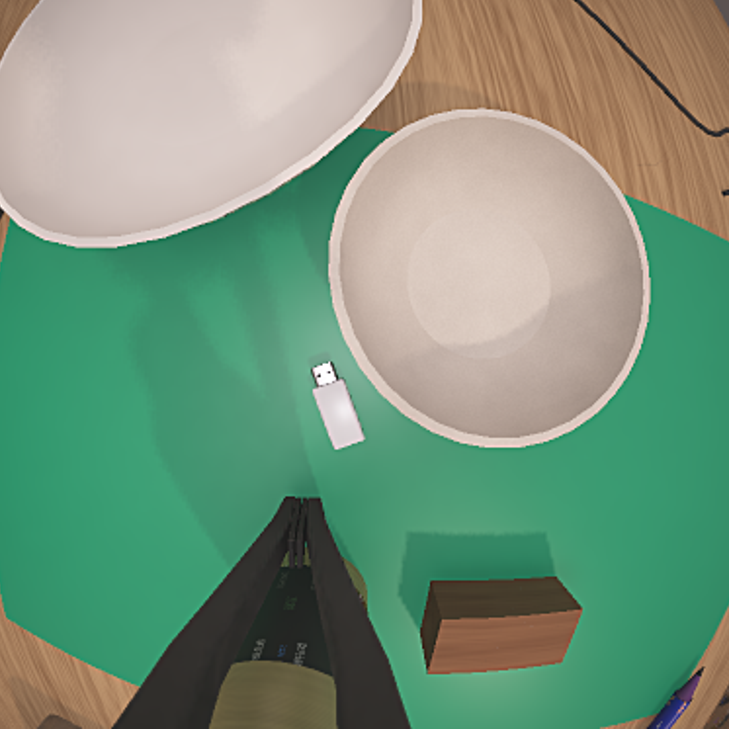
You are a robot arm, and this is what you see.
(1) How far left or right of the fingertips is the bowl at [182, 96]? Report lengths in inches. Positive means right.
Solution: -2.1
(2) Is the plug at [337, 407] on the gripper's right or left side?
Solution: right
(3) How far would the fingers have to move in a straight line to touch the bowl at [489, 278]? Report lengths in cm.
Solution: 10.8
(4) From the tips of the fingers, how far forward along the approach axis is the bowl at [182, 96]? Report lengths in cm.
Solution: 0.8
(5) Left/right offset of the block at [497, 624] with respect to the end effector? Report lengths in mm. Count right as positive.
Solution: 69
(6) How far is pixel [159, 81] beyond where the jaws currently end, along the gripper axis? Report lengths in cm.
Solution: 0.9
